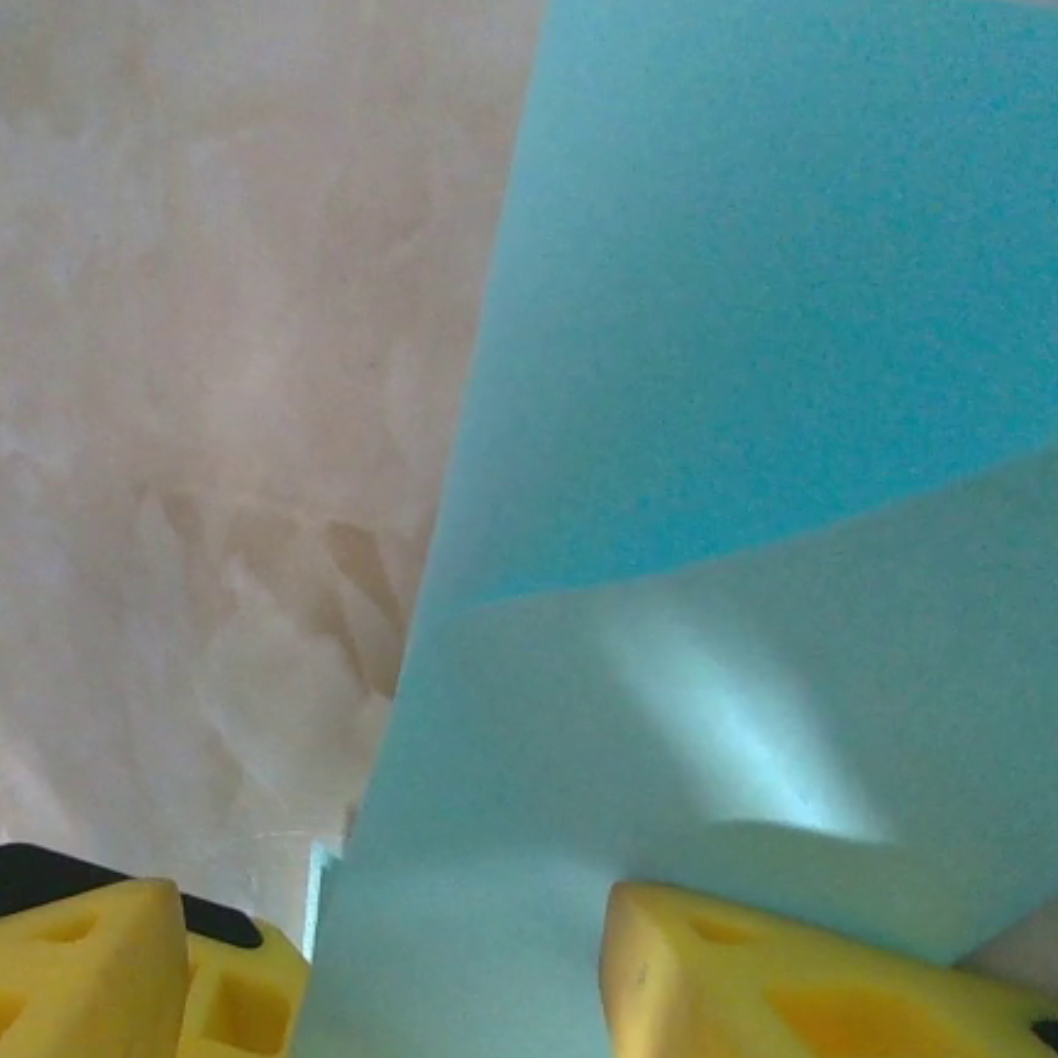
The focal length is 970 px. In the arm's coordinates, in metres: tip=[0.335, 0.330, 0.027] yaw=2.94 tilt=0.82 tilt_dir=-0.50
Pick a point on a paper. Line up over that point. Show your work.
Paper: at (844, 235)
Going straight down, the gripper lands at: (455, 899)
Error right in the picture ≈ 0.029 m
Error up in the picture ≈ 0.063 m
Picture right, in the arm's axes = (cos(yaw), sin(yaw)) = (cos(2.94), sin(2.94)) = (-0.980, 0.200)
Picture up, in the arm's axes = (-sin(yaw), cos(yaw)) = (-0.200, -0.980)
Move = error right × picture right + error up × picture up = 0.029 × (-0.980, 0.200) + 0.063 × (-0.200, -0.980) = (-0.041, -0.056) m
New position = tip + move = (0.335, 0.330) + (-0.041, -0.056) = (0.294, 0.274) m
Distance to move = √((-0.041)² + (-0.056)²) = 0.069 m
Lined up before moving (within 0.02 m)? 0.069 ≥ 0.02, so no
